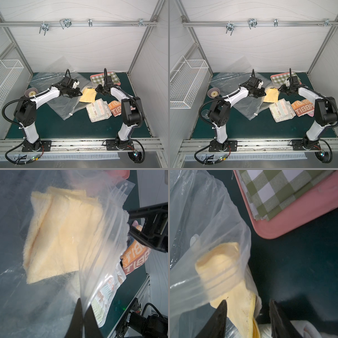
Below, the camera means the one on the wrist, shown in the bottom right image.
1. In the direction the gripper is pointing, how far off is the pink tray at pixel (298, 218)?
9.2 cm or so.
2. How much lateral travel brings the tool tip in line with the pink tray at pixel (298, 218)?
Something like 8.3 cm to the right.
